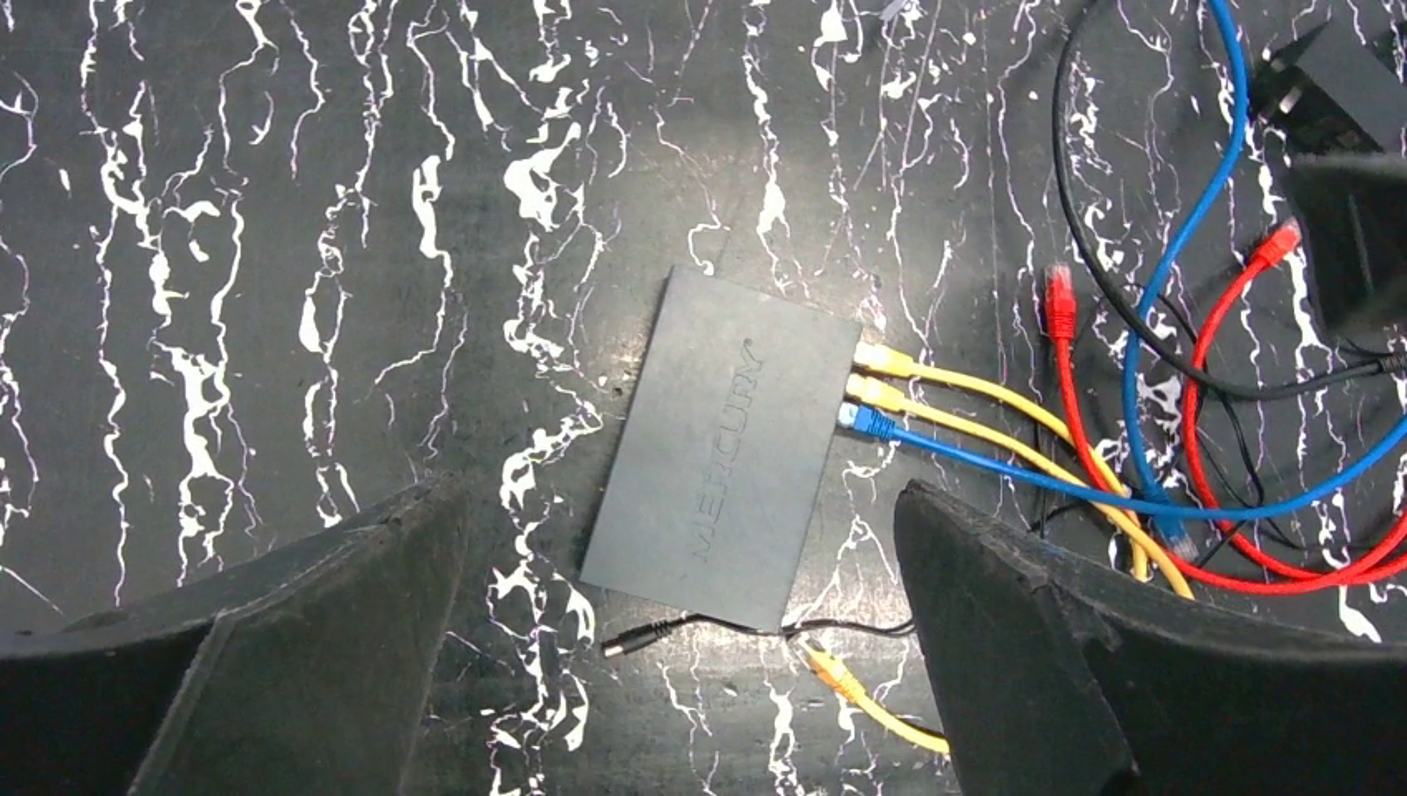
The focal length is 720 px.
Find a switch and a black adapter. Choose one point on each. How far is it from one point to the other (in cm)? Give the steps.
Switch: at (714, 448), depth ≈ 34.5 cm
Black adapter: at (1336, 83), depth ≈ 39.3 cm
Offset in the image plane ≈ 40.0 cm
Depth offset = 39.3 − 34.5 = 4.8 cm
Distance = √(offset in the image plane² + depth offset²) = √(40.0² + 4.8²) = 40.3 cm
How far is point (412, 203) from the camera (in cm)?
36.0
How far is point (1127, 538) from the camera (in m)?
0.394
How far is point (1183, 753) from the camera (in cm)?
6.4
